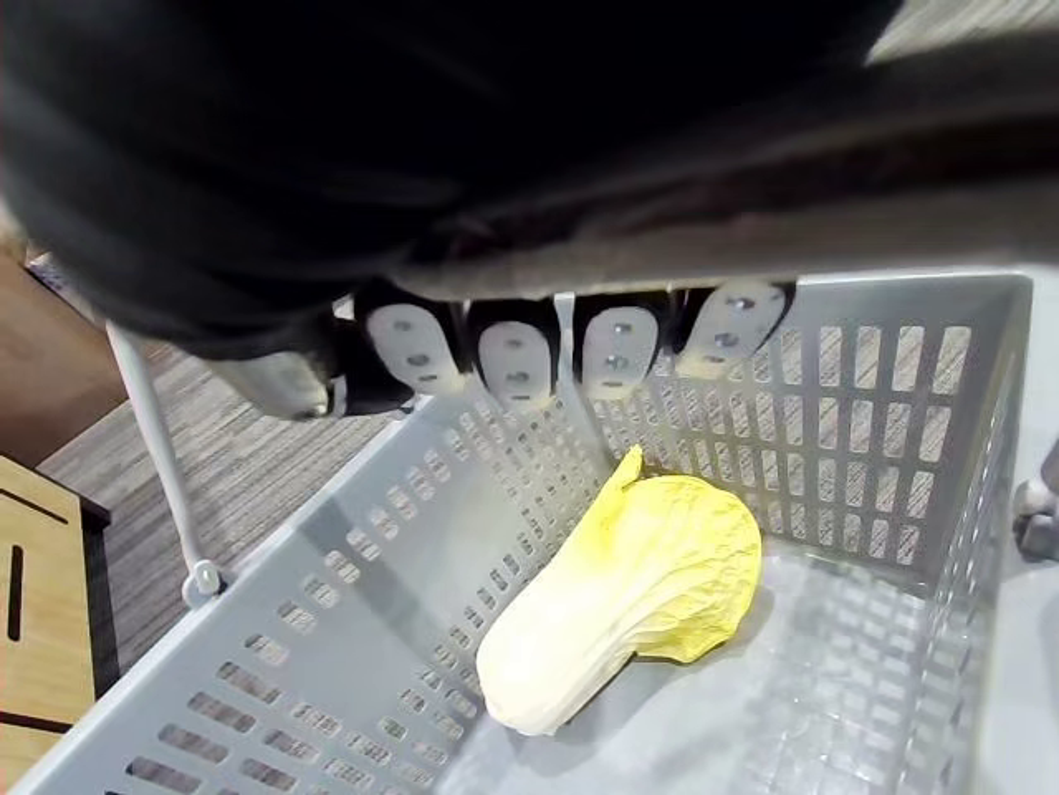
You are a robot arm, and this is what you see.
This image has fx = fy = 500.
- depth at the yellow cabbage (centimetres): 27
- Euclidean distance the basket to the yellow cabbage (centimetres): 16
- the yellow cabbage length estimate (centimetres): 17
- distance from camera to the basket (centimetres): 21
